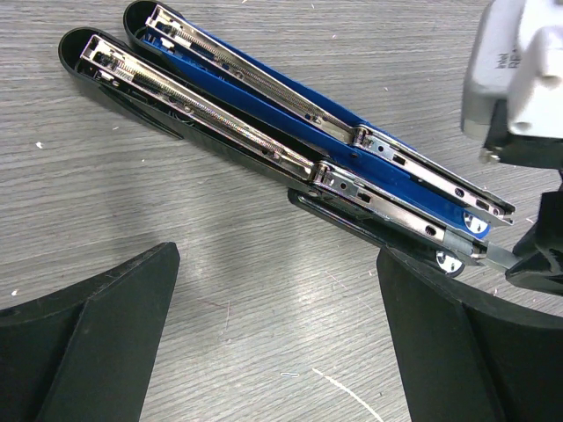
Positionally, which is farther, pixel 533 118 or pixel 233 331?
pixel 233 331

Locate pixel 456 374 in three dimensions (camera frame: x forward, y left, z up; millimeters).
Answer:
(83, -42, -39)

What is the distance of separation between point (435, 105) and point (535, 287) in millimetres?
152

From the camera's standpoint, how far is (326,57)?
24.0cm

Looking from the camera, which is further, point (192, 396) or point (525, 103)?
point (192, 396)

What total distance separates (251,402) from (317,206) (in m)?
0.124

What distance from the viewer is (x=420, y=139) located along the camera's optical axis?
267 millimetres

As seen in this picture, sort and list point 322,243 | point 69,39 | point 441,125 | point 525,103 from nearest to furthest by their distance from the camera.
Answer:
point 525,103, point 69,39, point 322,243, point 441,125

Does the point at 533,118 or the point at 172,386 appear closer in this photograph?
the point at 533,118

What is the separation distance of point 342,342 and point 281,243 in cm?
7.9

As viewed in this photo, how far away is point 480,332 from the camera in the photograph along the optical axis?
0.073m

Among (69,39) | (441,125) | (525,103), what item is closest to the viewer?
(525,103)

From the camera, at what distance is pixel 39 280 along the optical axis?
0.167m

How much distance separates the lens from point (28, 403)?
0.066 meters

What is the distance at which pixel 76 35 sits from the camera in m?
0.171

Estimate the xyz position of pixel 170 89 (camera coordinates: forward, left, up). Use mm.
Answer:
(181, 59, 65)

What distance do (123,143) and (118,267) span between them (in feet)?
0.327

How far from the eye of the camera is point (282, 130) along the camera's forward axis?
0.206m

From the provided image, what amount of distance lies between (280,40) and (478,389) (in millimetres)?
221

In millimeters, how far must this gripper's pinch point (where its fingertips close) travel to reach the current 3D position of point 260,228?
65

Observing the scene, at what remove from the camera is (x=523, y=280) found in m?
0.201

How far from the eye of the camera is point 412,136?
264mm

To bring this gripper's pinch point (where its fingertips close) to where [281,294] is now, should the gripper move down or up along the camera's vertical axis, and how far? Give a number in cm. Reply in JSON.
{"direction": "down", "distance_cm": 3.3}

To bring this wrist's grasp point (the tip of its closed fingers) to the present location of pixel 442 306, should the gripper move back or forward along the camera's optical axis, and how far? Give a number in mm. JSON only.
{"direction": "back", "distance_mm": 59}

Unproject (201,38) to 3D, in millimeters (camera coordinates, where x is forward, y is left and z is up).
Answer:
(183, 43, 94)

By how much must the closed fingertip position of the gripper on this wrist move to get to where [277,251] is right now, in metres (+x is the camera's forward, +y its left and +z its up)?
(0.066, 0.000, -0.007)
